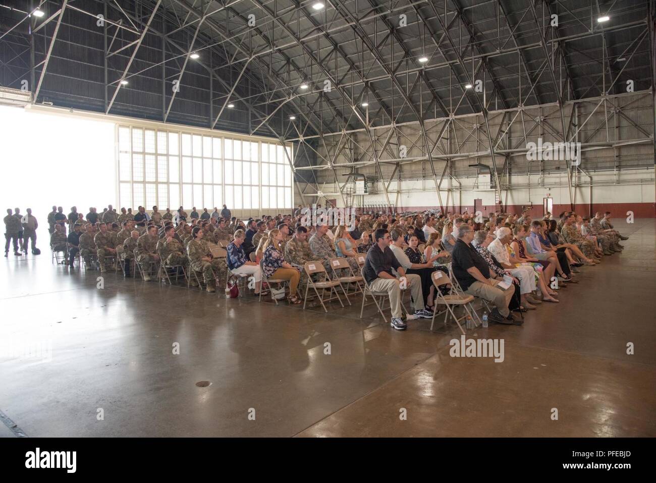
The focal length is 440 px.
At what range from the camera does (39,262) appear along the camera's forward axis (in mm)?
13305

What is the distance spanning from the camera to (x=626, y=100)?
23.8 meters

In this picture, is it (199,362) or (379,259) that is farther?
(379,259)

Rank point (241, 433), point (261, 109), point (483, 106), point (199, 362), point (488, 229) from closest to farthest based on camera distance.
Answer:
point (241, 433) → point (199, 362) → point (488, 229) → point (483, 106) → point (261, 109)

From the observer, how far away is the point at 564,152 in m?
25.6

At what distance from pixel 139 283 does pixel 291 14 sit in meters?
19.7

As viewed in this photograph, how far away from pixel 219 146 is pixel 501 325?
26.6m

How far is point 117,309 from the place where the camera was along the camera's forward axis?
7.28m

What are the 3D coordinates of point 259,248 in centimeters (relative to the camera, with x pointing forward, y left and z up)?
(902, 141, -14)

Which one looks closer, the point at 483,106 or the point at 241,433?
the point at 241,433

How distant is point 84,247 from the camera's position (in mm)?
12016

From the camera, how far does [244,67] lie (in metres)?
25.2

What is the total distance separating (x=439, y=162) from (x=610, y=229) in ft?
54.3

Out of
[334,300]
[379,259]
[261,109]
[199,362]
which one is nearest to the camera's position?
[199,362]

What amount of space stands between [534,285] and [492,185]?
74.5 feet

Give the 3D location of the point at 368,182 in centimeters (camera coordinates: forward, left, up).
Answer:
(3322, -305, 445)

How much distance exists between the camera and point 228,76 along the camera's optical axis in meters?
29.5

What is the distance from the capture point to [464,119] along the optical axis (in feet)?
93.9

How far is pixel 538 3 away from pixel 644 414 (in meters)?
21.8

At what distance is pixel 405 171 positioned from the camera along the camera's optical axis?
32.3 m

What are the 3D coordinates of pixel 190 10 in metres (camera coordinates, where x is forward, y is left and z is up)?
(21.20, 6.67, 11.18)

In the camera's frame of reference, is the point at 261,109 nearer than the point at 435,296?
No
